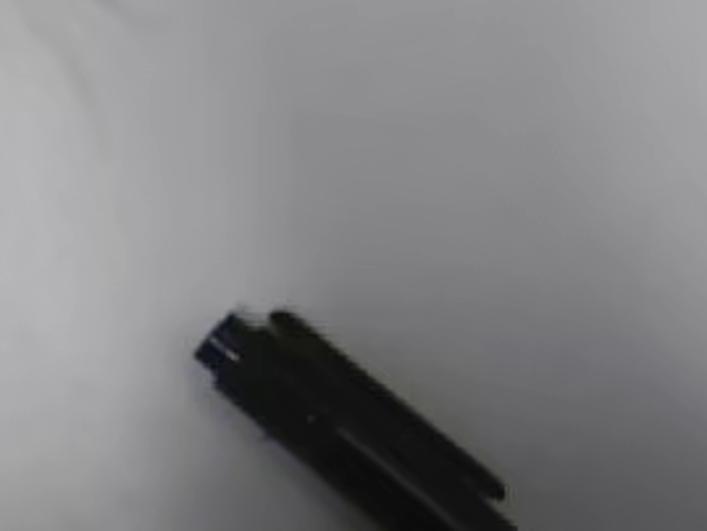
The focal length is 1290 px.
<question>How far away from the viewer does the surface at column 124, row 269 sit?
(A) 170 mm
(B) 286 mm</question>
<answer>(A) 170 mm</answer>
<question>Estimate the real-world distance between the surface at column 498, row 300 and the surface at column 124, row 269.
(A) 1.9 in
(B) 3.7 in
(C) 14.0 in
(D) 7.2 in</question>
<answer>(A) 1.9 in</answer>
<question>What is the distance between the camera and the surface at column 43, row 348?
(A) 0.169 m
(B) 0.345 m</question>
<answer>(A) 0.169 m</answer>
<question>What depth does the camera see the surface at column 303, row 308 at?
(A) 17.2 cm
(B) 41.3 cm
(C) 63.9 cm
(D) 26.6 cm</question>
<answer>(A) 17.2 cm</answer>
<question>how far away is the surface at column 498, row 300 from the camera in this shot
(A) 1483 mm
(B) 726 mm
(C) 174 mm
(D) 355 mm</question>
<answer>(C) 174 mm</answer>
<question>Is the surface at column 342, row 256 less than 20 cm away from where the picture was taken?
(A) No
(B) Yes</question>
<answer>(B) Yes</answer>
